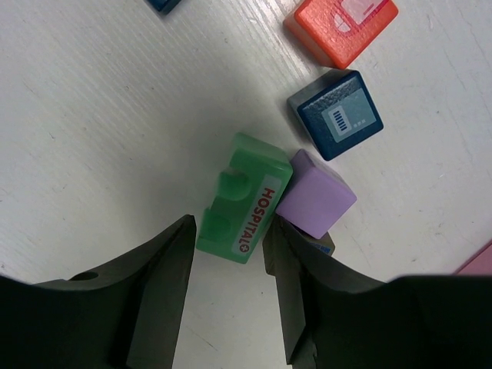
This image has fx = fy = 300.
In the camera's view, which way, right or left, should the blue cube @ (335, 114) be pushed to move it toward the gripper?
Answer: left
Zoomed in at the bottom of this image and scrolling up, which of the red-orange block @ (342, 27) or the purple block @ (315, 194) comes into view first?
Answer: the purple block
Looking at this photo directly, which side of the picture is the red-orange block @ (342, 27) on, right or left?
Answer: right
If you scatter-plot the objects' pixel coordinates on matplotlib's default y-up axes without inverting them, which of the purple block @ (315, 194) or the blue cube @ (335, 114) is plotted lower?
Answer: the blue cube
